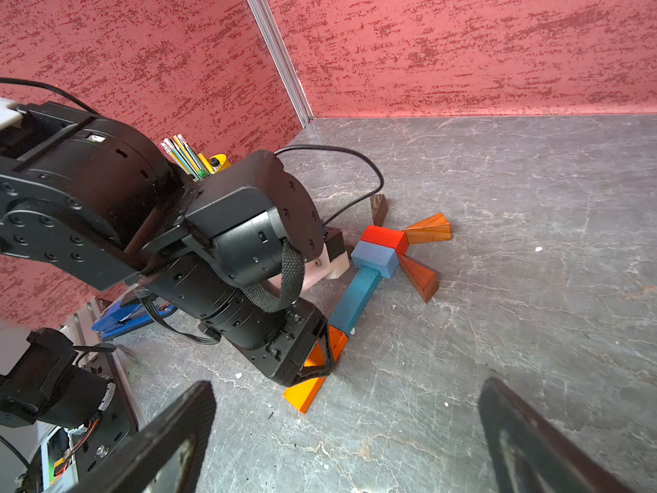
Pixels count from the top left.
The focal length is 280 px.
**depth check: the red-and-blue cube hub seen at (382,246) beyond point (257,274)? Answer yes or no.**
Yes

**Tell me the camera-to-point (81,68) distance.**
540 mm

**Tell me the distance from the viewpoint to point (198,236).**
169 mm

